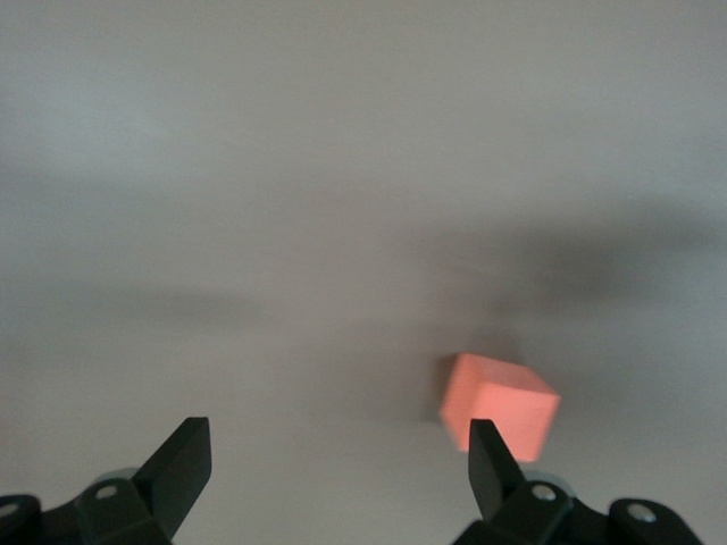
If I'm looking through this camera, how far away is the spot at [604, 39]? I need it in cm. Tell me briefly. Roughly 34.3 cm from the viewpoint.
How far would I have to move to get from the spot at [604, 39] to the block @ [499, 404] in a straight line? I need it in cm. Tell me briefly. Roughly 29.6 cm.
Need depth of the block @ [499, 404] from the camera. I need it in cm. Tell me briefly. About 32.7 cm.
